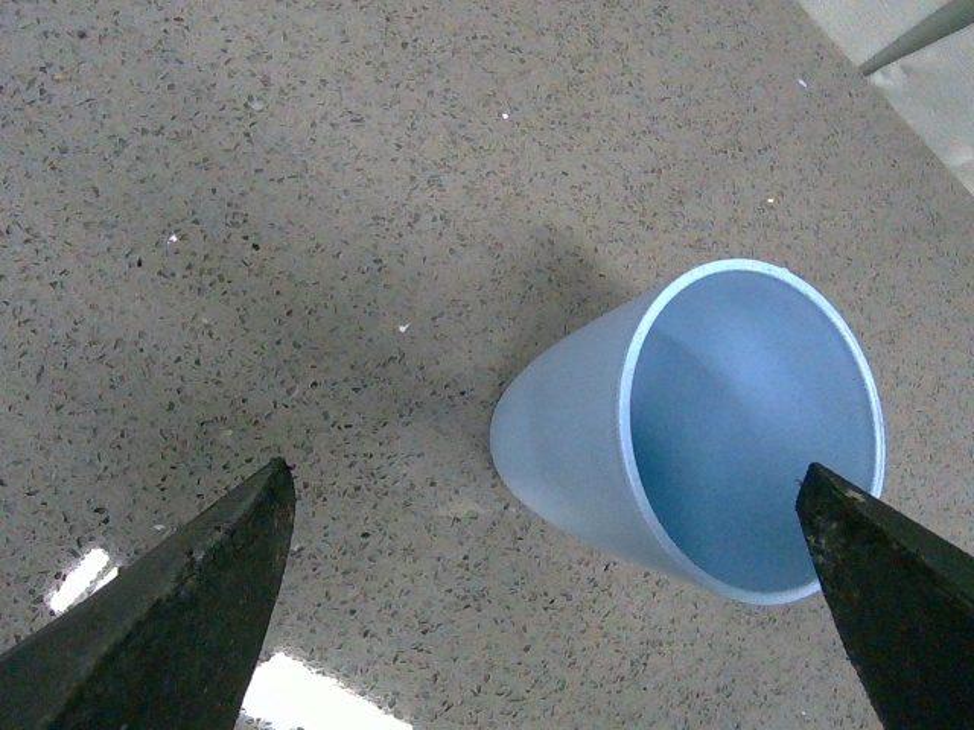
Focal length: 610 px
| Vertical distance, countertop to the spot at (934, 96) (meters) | 0.019 |
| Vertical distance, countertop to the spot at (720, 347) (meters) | 0.072 |
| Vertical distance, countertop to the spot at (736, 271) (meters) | 0.107 |
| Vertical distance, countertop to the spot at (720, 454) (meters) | 0.059 |
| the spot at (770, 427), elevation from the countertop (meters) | 0.077 |
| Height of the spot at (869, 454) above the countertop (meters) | 0.103 |
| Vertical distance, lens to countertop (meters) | 0.206 |
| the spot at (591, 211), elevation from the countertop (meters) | 0.000 |
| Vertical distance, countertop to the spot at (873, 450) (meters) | 0.104 |
